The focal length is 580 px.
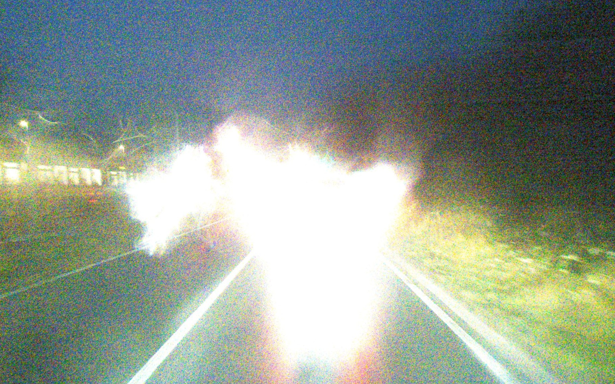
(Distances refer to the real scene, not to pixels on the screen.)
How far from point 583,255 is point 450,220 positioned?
9.24 m

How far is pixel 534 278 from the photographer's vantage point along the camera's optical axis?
8.25 metres

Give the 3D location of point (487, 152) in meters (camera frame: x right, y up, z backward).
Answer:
(5.88, 1.22, -18.90)

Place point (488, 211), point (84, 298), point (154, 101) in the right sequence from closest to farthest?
point (84, 298)
point (488, 211)
point (154, 101)

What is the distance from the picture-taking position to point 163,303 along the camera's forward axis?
754 centimetres

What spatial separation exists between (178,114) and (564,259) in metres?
24.7

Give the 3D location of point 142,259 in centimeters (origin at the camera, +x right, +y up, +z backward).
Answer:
(-357, -139, -1279)

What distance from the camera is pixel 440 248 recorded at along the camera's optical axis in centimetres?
1269

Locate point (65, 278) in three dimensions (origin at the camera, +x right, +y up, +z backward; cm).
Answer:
(-422, -144, -1032)

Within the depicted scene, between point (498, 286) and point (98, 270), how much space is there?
284 inches

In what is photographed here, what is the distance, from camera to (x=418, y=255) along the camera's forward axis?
11.5m

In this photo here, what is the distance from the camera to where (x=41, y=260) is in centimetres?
1139

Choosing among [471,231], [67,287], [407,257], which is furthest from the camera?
[471,231]

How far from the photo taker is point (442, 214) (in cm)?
1878

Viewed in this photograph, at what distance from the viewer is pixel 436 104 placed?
3807 cm

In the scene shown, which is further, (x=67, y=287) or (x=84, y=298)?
(x=67, y=287)

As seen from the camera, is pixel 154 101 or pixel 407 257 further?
pixel 154 101

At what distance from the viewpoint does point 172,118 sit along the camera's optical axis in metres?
30.5

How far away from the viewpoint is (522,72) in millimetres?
22453

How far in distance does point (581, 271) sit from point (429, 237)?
23.9 ft

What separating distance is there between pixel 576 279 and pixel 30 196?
29738 mm

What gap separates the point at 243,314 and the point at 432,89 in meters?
33.1

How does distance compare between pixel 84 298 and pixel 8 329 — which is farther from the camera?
pixel 84 298
